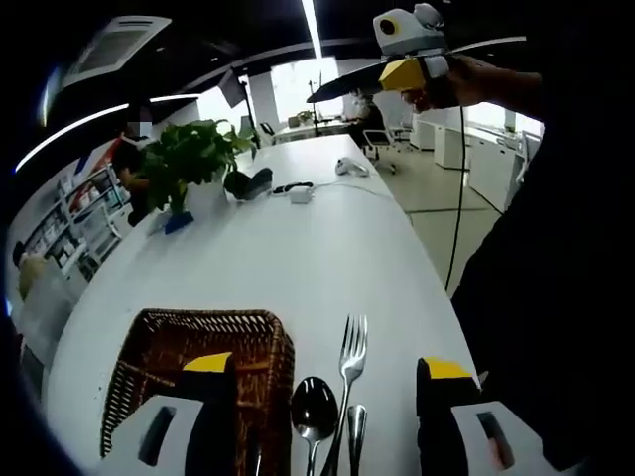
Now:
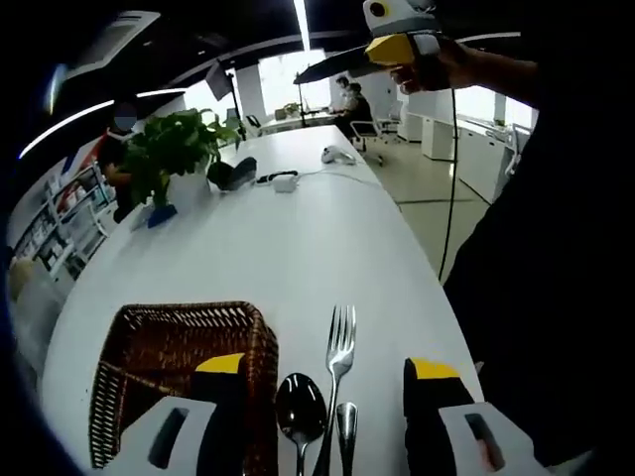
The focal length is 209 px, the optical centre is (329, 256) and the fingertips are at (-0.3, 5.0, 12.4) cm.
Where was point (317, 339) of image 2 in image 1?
[332, 346]
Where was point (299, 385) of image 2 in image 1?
[314, 386]
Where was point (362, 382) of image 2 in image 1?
[372, 388]
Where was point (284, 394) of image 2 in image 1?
[300, 395]
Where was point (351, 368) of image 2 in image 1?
[363, 373]
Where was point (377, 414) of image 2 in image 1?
[385, 422]
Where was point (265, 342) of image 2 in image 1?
[283, 348]
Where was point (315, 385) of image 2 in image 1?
[328, 387]
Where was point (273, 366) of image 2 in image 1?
[289, 370]
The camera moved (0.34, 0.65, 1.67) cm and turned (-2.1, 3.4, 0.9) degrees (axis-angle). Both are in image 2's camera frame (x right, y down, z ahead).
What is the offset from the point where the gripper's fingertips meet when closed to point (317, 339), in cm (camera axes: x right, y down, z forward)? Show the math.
In image 1: (332, 346)
Lens distortion: small
With the camera's turn undone = (332, 346) rotated by (2.1, -3.4, -0.9) degrees = (321, 337)
Shift in x = 321 - 317 = 4 px, too small to triangulate
Estimated depth ≈ 20.5 cm
Right of the camera ≈ -1.2 cm
Down from the camera ≈ 8.6 cm
From the fingertips = (right, down, depth) - fingertips = (-1.2, 8.6, 20.5) - (-0.3, 5.0, 12.4) = (-0.9, 3.6, 8.1) cm
Between the fingers? no
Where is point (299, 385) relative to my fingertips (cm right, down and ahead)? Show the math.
In image 1: (314, 386)
Lens distortion: too large to triangulate
Estimated depth ≈ 14.6 cm
Right of the camera ≈ -2.5 cm
Down from the camera ≈ 10.5 cm
From the fingertips = (right, down, depth) - fingertips = (-2.5, 10.5, 14.6) - (-0.3, 5.0, 12.4) = (-2.2, 5.5, 2.2) cm
Between the fingers? no
